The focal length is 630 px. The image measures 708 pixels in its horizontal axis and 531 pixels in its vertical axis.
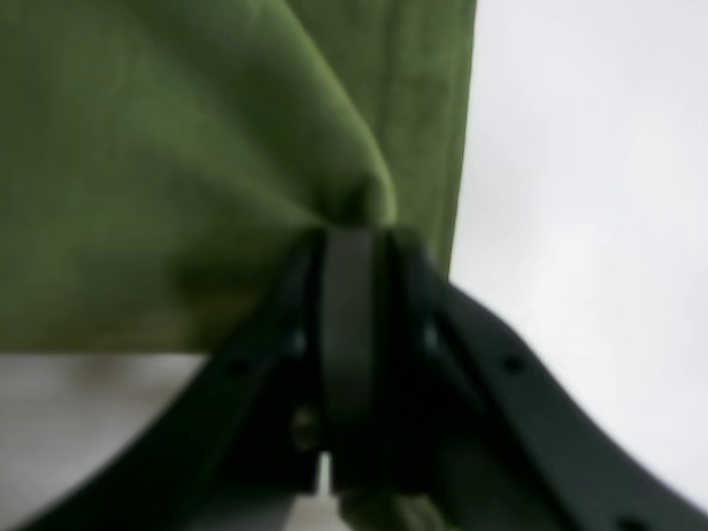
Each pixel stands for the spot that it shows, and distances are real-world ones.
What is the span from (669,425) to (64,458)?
0.564 ft

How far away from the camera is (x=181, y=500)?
2.41 inches

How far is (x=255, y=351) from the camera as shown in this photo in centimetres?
8.6

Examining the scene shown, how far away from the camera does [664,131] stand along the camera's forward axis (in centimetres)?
18.9

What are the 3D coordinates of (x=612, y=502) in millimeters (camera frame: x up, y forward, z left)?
(-23, 59, -25)

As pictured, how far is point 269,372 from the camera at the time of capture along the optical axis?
83 millimetres

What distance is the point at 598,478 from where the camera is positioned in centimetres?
6.2

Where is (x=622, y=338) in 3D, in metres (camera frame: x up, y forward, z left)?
(-0.022, 0.186, -0.081)

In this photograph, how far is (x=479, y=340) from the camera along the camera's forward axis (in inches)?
3.41

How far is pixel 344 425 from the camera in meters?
0.095

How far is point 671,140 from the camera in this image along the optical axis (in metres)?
0.189

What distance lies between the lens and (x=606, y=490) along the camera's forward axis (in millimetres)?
61

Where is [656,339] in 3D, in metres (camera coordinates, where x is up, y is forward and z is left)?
(-0.023, 0.188, -0.092)
